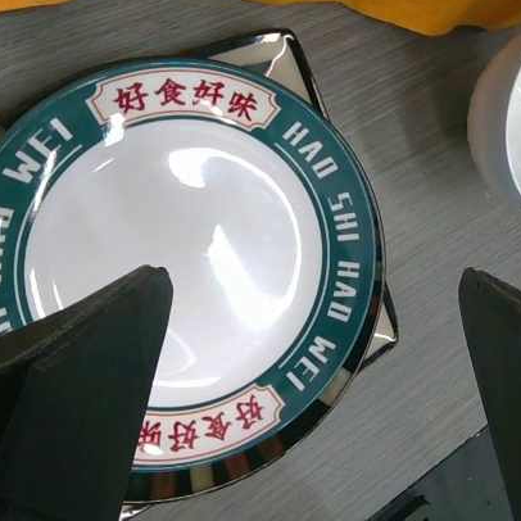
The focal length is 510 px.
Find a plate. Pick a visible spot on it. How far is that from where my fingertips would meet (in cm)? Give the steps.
Where the fingertips would meet: pixel (313, 277), depth ≈ 14.9 cm
Plate: pixel (190, 167), depth ≈ 25.3 cm
Ahead = object depth - fingertip depth = 25.3 - 14.9 = 10.4 cm
Right of the fingertips ≈ -6.4 cm
Down from the fingertips ≈ -4.2 cm
Distance = √(ahead² + right² + down²) = √(10.4² + (-6.4)² + (-4.2)²) = 12.9 cm
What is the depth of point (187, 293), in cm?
26.1
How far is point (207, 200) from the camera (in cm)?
26.0
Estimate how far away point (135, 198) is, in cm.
24.4
